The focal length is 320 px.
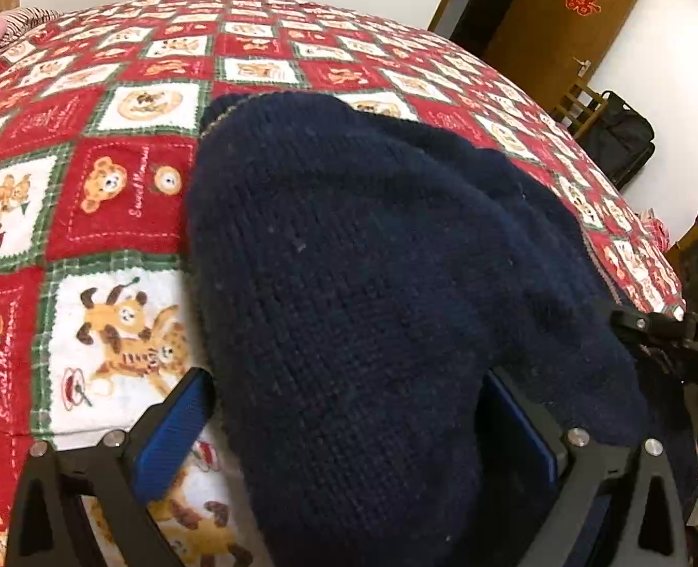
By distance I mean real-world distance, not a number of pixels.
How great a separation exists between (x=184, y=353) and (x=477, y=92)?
0.600 meters

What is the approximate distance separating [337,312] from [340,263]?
0.044 feet

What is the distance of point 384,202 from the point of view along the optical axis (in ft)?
0.325

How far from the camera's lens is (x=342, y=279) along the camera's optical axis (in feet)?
0.271

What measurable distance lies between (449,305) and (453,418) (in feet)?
0.113

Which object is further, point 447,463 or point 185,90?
point 185,90

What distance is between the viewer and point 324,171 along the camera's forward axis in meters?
0.095

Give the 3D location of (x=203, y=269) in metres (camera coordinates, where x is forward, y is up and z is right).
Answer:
(0.092, 0.004, -0.046)

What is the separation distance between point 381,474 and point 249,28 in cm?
54.9

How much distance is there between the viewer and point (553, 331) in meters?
0.114

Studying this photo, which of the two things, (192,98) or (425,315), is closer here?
(425,315)

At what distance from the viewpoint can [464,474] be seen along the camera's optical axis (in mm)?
79

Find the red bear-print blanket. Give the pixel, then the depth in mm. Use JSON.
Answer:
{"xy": [94, 196], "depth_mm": 124}

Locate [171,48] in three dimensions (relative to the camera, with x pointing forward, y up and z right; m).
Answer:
(0.253, 0.280, -0.211)

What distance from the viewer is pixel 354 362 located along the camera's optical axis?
7.6 centimetres

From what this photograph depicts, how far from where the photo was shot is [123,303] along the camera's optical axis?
108 mm

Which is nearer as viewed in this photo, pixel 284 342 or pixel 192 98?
pixel 284 342

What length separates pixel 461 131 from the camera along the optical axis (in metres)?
0.287
